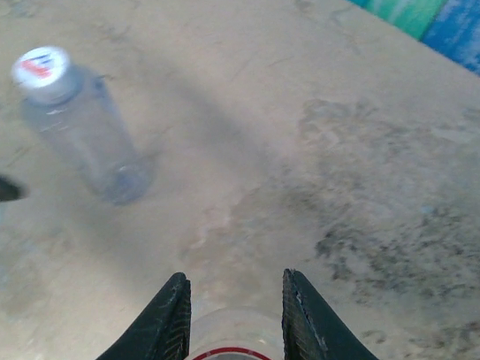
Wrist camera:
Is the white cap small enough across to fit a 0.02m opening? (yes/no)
No.
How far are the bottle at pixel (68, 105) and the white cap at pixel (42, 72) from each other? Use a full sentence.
In the real scene, the bottle at pixel (68, 105) and the white cap at pixel (42, 72) are separated by 0.026m, point to point.
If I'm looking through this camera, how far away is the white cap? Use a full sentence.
The white cap is at a depth of 0.203m.
